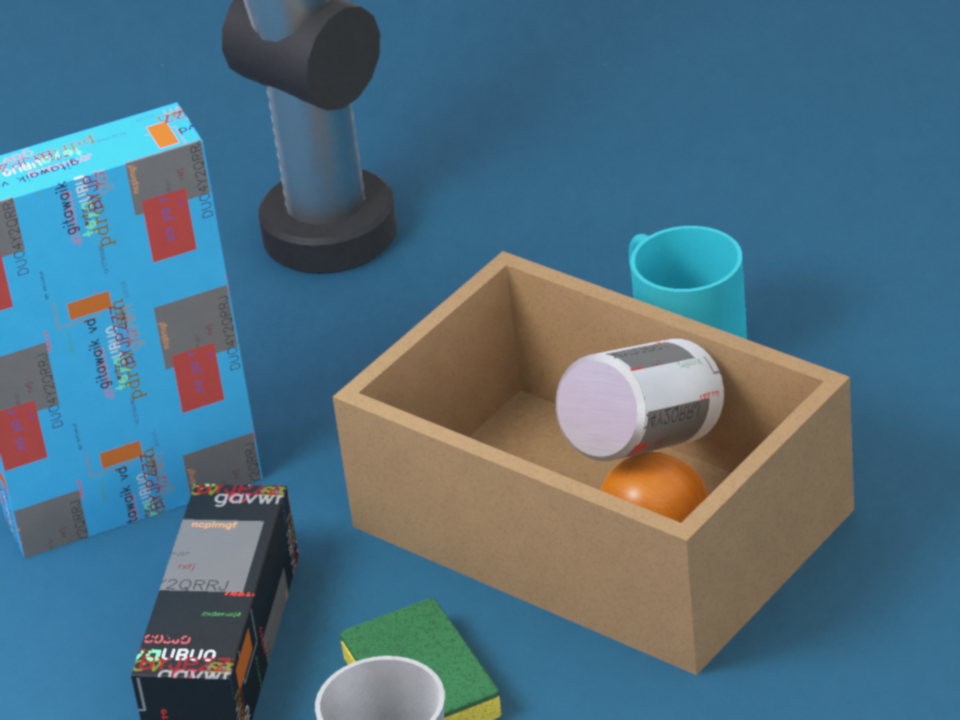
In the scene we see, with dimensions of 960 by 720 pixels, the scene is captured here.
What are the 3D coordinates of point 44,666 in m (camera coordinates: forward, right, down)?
(2.251, -0.303, 0.214)

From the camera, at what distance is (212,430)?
234.8 cm

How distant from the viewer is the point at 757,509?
7.143ft

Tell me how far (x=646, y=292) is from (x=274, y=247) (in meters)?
0.355

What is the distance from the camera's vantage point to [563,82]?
2.782m

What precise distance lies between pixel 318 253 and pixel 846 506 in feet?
1.699

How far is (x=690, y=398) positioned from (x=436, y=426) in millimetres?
177

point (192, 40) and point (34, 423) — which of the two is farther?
point (192, 40)

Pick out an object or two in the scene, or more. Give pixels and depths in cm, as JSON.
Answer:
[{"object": "sponge", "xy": [433, 648], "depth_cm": 219.0}]

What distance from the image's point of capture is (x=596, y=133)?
271.4 cm

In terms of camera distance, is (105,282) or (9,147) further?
(9,147)

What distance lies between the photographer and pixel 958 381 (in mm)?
2404

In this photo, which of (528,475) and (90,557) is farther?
(90,557)

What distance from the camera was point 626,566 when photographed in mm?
2163

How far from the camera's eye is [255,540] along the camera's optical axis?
223.2 centimetres

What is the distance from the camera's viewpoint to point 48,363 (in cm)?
225.9

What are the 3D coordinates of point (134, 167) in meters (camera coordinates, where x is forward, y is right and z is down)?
(2.199, -0.235, -0.131)

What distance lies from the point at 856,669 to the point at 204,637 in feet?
1.436
